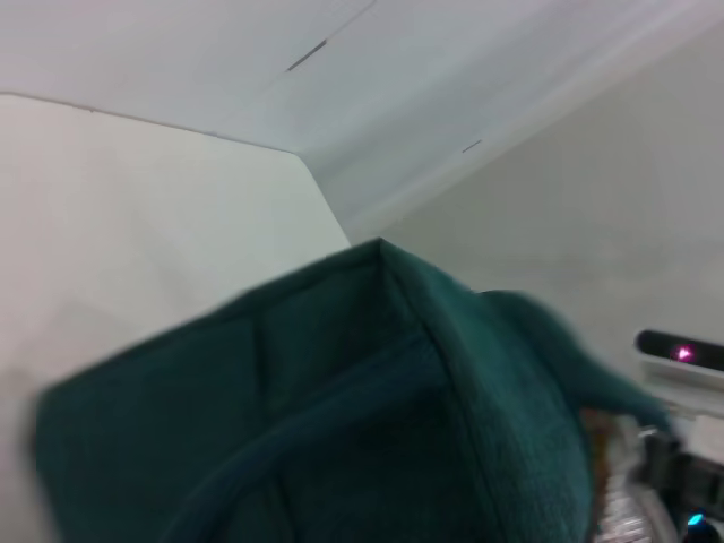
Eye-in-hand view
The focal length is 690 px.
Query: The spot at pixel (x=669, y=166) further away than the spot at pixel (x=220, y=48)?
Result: Yes.
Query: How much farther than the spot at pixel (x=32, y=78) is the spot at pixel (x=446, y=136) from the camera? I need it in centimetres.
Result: The gap is 65.4 centimeters.
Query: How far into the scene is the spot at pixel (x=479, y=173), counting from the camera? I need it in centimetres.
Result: I'd estimate 152.9 centimeters.
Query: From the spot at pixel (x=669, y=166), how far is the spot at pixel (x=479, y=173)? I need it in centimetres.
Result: Around 38.5 centimeters, point to point.
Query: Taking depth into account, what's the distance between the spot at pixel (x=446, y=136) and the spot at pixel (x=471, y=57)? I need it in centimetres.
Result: approx 29.3 centimeters
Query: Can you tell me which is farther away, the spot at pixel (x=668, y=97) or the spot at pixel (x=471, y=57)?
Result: Probably the spot at pixel (x=668, y=97).
